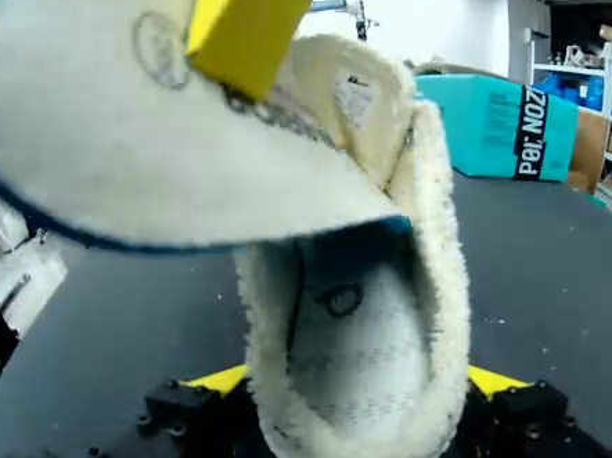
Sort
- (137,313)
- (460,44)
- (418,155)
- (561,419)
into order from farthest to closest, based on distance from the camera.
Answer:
(460,44) > (137,313) > (418,155) > (561,419)

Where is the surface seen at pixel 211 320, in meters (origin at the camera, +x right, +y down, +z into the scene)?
(-0.056, 0.051, 0.157)

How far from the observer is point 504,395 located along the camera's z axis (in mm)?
54

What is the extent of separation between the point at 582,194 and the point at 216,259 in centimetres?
52.6

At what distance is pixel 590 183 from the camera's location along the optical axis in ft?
4.005

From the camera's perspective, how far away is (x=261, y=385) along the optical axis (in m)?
0.074

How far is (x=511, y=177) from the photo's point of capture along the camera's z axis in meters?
0.350

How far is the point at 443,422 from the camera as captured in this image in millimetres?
55

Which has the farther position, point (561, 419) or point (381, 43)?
point (381, 43)

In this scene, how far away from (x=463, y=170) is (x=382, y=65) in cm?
30.4

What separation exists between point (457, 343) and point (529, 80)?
4219mm

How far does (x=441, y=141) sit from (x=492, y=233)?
0.155m

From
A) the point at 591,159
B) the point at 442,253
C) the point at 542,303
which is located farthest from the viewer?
the point at 591,159

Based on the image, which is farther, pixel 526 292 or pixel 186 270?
pixel 186 270

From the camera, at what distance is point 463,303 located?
78mm

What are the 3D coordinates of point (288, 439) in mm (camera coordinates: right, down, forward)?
(-7, 56, 64)

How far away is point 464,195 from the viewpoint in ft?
0.970

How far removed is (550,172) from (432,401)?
484 millimetres

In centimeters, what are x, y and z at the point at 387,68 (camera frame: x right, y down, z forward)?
(3.7, -8.2, 12.7)

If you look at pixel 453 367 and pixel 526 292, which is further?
pixel 526 292

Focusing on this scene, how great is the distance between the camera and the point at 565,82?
1896 mm

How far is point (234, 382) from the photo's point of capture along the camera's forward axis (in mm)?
80

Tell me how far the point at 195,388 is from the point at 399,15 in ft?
12.387
